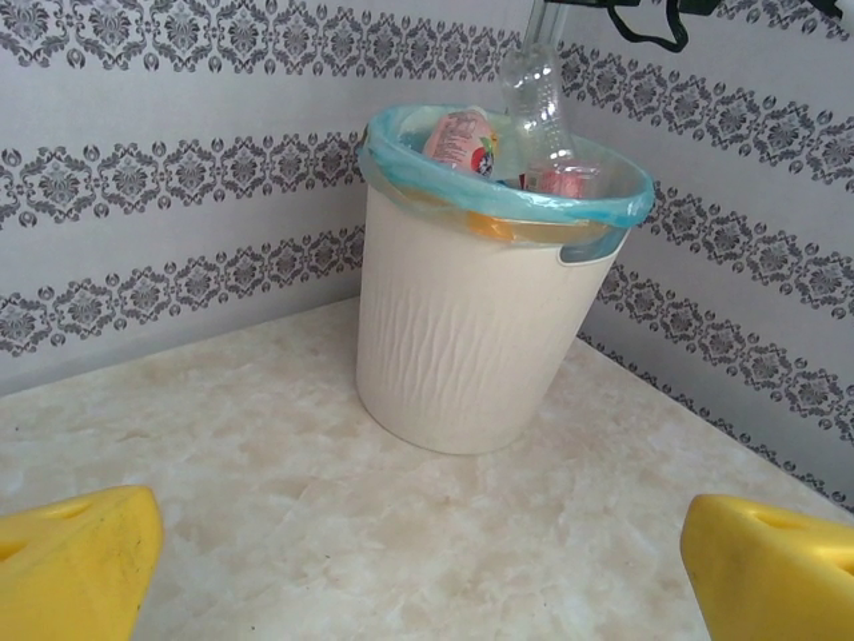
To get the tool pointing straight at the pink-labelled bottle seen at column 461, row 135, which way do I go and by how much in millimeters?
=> right: 36, up: 16
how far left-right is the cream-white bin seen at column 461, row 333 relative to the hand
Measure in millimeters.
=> right: 34
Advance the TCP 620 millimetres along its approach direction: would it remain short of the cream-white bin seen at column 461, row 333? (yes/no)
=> No
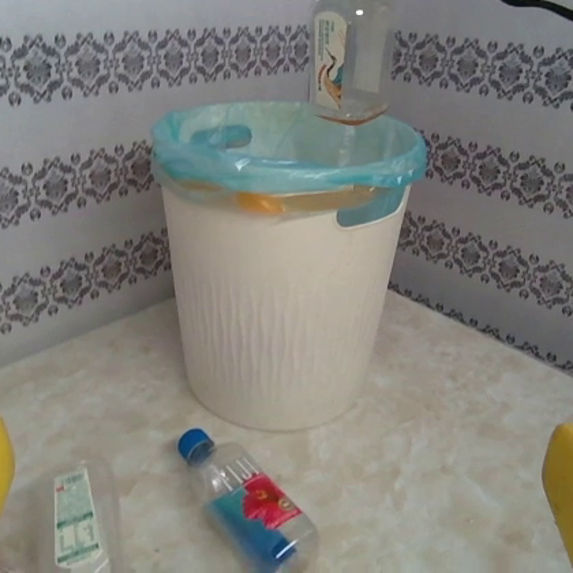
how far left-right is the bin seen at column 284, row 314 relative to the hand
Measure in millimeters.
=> right: 5
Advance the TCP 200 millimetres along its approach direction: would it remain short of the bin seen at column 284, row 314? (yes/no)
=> Yes
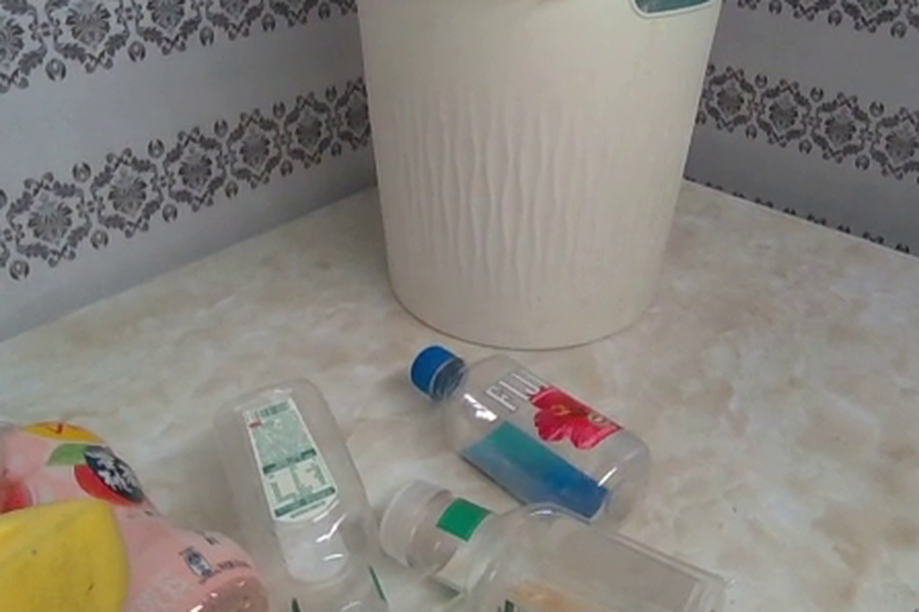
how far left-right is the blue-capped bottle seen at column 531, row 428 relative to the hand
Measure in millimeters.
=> right: 3
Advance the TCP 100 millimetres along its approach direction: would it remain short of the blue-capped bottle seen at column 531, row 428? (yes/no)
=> Yes
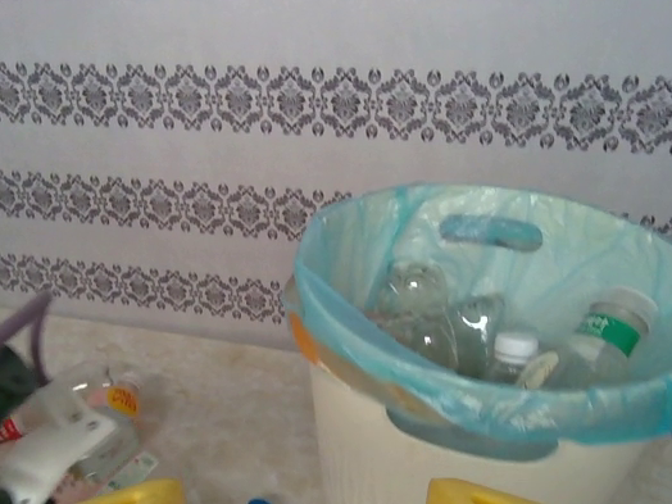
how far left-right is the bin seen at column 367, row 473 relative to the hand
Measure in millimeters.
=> right: 43
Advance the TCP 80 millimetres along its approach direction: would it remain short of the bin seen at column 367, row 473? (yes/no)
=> Yes
